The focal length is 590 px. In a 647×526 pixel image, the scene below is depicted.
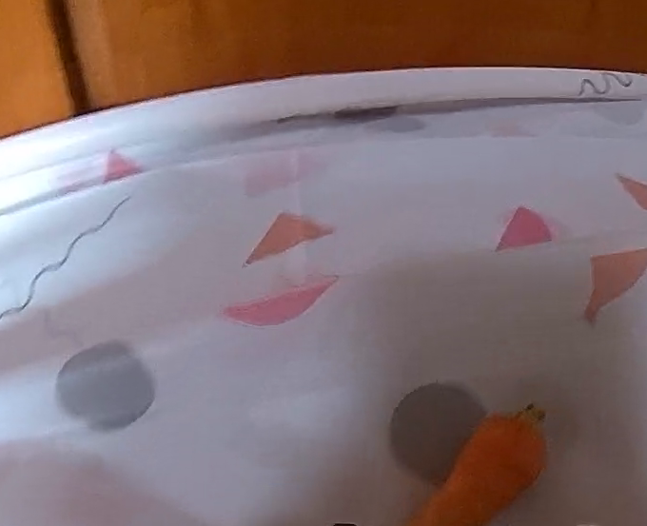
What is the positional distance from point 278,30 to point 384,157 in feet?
0.287

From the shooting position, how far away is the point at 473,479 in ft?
0.452

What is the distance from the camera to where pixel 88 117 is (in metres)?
0.261

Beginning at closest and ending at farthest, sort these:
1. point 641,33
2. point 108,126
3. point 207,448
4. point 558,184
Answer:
point 207,448
point 558,184
point 108,126
point 641,33

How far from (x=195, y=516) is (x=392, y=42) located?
235 millimetres

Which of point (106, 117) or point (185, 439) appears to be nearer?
point (185, 439)

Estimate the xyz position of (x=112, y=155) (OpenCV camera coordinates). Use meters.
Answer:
(-0.105, -0.056, 0.273)

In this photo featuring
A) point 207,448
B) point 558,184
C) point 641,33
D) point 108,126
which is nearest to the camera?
point 207,448

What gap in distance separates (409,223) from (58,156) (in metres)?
0.172

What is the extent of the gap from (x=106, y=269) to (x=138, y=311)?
2.8 centimetres

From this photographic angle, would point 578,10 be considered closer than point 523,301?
No

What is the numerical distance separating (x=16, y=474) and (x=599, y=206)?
0.802 ft

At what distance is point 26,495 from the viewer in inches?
5.75

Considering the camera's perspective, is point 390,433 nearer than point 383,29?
Yes

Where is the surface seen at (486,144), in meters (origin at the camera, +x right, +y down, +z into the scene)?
(0.073, -0.057, 0.261)

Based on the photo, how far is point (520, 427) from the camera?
5.73 inches

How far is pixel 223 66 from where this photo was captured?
0.281 metres

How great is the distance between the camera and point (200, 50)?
27.4cm

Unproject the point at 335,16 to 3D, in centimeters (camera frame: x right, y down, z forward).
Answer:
(0.0, -12.2, 27.2)

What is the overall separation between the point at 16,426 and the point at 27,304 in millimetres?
61

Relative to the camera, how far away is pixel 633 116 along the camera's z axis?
0.277 metres

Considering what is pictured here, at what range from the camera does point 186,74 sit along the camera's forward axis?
28.0cm

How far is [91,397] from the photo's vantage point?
0.161 m
